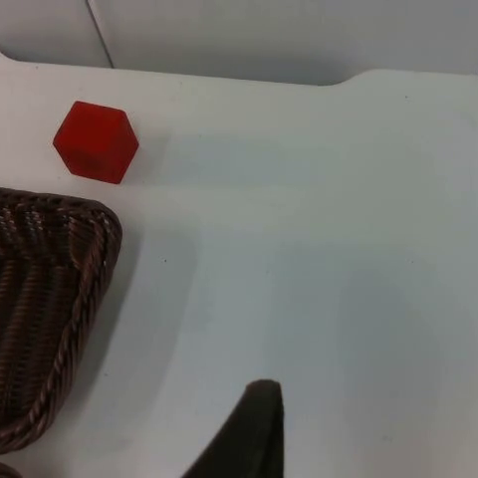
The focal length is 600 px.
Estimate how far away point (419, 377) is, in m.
0.469
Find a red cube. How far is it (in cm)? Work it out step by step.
Location: (96, 143)
Endpoints: (57, 133), (135, 151)
Size in pixels = √((135 - 57)² + (151 - 133)²) = 80 px
Physical size ≈ 7.0 cm
Distance = focal length × physical size / size in pixels = 600 × 7.0 / 80 = 52.5 cm
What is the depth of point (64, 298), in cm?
49.5
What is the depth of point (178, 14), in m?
0.603
